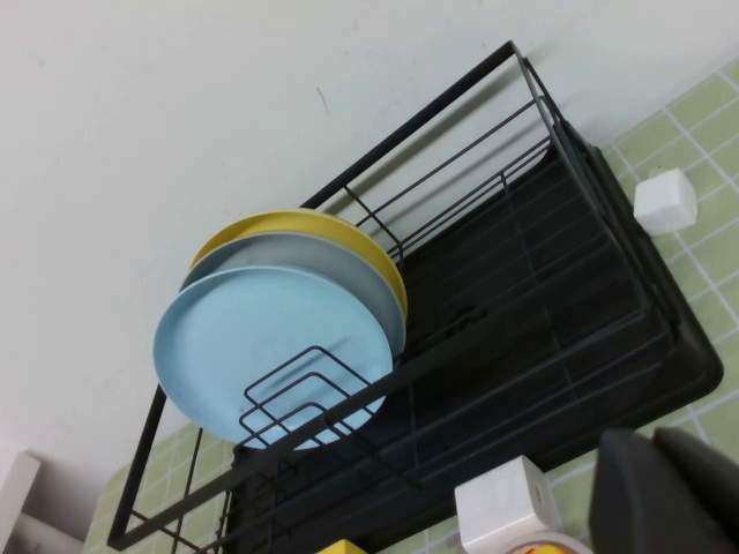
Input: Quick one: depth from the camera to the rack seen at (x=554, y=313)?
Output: Around 550 mm.
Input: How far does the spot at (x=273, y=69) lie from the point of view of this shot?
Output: Looks like 629 mm.
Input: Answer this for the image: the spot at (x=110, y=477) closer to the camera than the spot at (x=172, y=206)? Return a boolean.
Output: false
